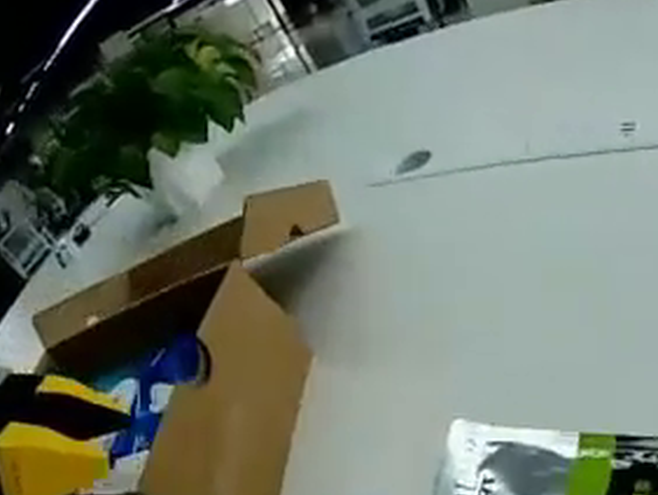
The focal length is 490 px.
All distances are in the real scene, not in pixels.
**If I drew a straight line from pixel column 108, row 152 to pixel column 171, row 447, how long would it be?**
0.59 m

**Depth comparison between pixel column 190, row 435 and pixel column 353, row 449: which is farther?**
Pixel column 353, row 449

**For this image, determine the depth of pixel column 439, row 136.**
0.51 m

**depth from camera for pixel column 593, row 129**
0.37 m

